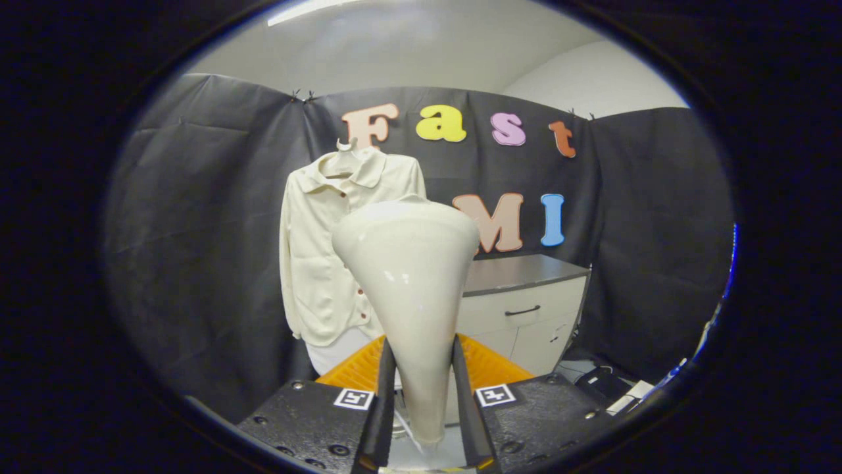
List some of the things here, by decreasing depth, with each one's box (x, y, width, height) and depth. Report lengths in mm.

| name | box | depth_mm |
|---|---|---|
| blue letter | [541, 194, 23, 53] | 994 |
| yellow letter | [453, 193, 71, 60] | 948 |
| brown letter | [549, 121, 27, 37] | 894 |
| purple letter | [491, 113, 35, 33] | 877 |
| yellow letter | [416, 105, 51, 37] | 844 |
| yellow letter | [341, 103, 58, 46] | 807 |
| cream button shirt | [280, 147, 146, 200] | 526 |

